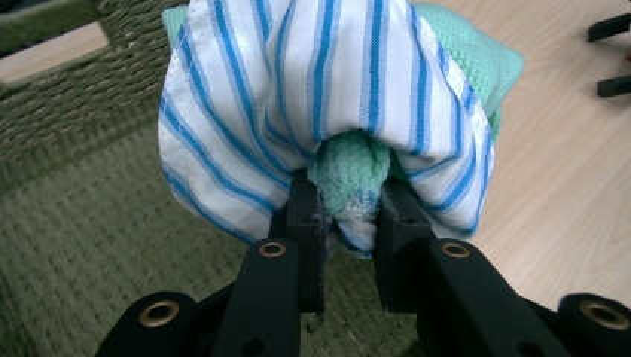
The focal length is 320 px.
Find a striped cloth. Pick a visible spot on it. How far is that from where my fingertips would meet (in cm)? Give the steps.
Where the fingertips would meet: pixel (344, 197), depth: about 11.2 cm
Striped cloth: pixel (295, 72), depth: about 7.7 cm
Ahead = object depth - fingertip depth = 7.7 - 11.2 = -3.5 cm
Right of the fingertips: about -1.5 cm
Down from the fingertips: about -3.2 cm
Straight-line distance = sqrt(ahead^2 + right^2 + down^2) = sqrt((-3.5)^2 + (-1.5)^2 + (-3.2)^2) = 5.0 cm
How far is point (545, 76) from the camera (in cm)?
39.2
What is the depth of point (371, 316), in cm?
26.2
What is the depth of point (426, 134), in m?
0.08
